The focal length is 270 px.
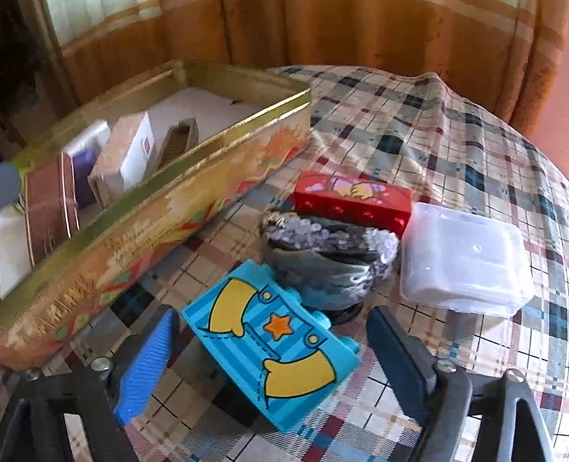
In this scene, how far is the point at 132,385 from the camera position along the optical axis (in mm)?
63

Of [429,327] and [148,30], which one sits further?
[148,30]

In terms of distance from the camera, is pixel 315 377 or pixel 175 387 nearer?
pixel 315 377

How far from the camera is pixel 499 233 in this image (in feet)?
0.400

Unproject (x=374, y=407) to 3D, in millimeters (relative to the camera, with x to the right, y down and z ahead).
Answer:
(41, 77, 97)

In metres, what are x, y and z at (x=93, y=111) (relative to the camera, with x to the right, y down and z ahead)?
(-0.196, -0.126, 0.212)

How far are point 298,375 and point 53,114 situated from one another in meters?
1.871

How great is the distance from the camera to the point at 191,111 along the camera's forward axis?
247 millimetres

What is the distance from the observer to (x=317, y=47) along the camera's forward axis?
1.727ft

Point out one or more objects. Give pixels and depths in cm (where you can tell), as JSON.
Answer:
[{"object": "dark sequinned pouch", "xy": [326, 248], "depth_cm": 11.4}, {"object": "red toy block", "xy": [353, 200], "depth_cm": 13.3}, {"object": "blue toy block", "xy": [269, 342], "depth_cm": 9.1}, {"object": "clear plastic box", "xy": [464, 262]}]

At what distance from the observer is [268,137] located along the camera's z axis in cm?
16.7

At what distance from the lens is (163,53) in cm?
65.5

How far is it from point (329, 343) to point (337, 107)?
0.240m

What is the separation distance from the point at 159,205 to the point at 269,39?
2.009 ft

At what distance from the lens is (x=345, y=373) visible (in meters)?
0.083

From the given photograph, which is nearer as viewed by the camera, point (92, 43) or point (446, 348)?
point (446, 348)

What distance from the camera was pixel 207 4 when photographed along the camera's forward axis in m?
0.480

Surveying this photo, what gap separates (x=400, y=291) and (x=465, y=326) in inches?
1.73
